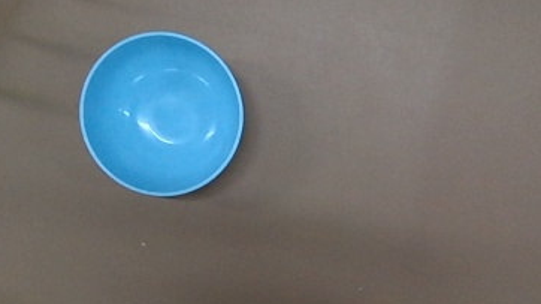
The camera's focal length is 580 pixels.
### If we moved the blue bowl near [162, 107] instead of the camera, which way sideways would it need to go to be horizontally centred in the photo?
right

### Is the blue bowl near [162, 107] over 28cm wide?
no

